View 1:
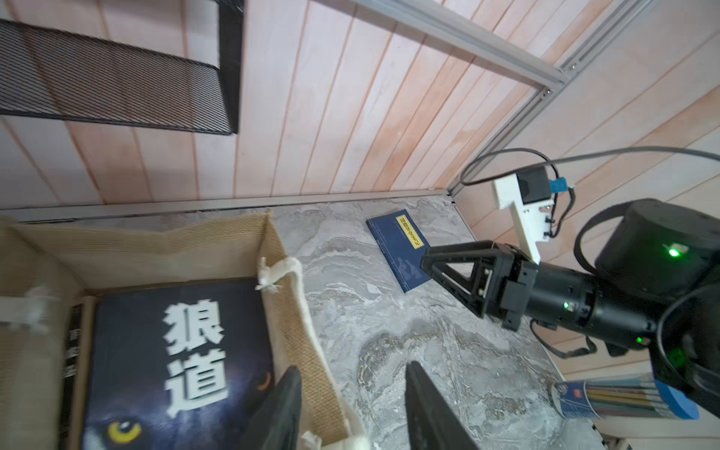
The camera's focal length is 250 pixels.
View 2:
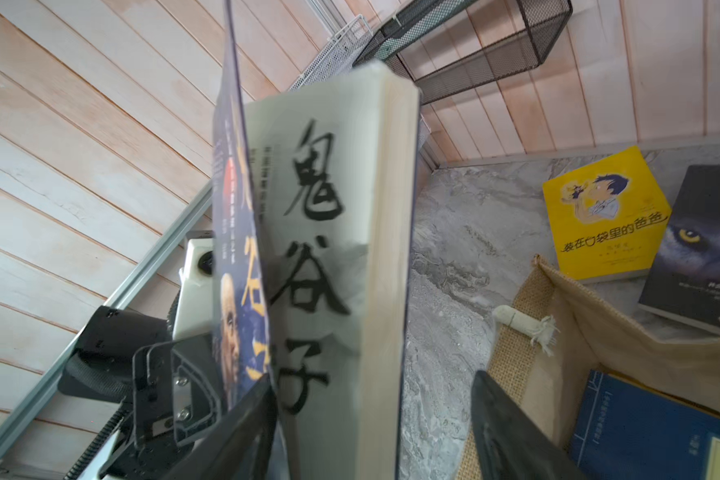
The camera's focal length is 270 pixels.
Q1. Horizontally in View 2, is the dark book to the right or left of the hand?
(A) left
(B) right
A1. B

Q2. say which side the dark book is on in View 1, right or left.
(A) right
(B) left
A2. B

